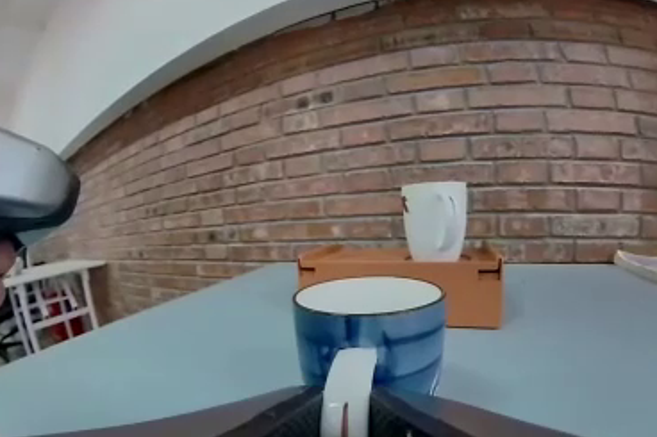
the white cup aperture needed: 0.07 m
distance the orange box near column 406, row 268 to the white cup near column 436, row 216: 0.06 m
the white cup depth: 0.27 m
